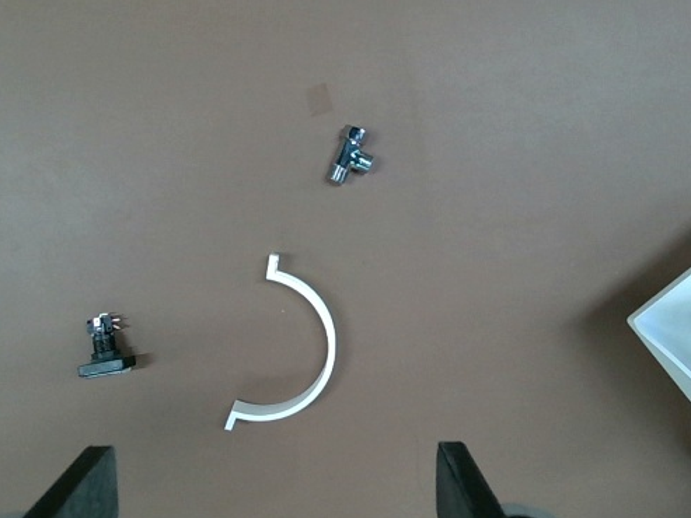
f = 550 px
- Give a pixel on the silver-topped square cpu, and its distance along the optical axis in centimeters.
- No silver-topped square cpu visible.
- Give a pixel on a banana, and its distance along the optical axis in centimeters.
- Not in frame.
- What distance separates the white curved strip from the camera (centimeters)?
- 56 centimetres.
